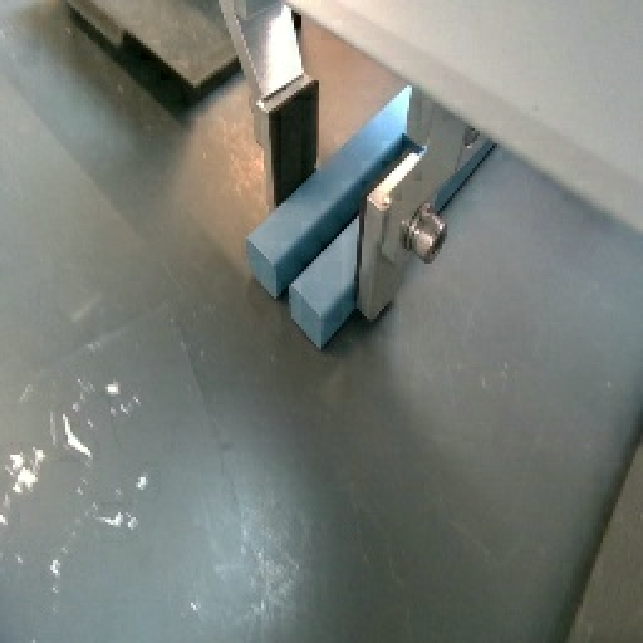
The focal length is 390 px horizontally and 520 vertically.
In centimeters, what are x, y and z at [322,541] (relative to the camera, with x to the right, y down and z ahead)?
(0.3, 4.8, 11.3)

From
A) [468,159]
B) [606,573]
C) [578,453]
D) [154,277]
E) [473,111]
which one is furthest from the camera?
[468,159]

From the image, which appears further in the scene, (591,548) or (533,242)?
(533,242)

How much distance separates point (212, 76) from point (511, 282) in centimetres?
15.5

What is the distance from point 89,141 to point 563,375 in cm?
21.1

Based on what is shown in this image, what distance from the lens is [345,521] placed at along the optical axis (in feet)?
0.38

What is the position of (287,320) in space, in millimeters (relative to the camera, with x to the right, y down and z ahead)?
(-10, 0, 143)

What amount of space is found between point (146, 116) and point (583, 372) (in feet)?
0.67

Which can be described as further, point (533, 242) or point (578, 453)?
point (533, 242)

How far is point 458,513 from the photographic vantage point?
4.62 inches

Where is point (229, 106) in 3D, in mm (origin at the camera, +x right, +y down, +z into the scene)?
(-41, -79, 192)

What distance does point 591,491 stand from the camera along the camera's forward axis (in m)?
0.12

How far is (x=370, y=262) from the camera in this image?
4.96 inches

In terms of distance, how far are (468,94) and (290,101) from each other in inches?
3.18

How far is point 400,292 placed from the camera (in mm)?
150

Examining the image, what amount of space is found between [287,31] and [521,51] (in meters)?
0.10

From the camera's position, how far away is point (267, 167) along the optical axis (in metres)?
0.15

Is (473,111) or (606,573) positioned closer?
(473,111)

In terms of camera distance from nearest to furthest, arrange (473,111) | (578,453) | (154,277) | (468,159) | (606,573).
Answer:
1. (473,111)
2. (606,573)
3. (578,453)
4. (154,277)
5. (468,159)

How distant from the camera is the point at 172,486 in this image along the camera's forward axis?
0.12 m

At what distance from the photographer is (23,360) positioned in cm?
13.3

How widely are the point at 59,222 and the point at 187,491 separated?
104 mm

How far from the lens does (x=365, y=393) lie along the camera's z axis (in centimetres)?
13.3
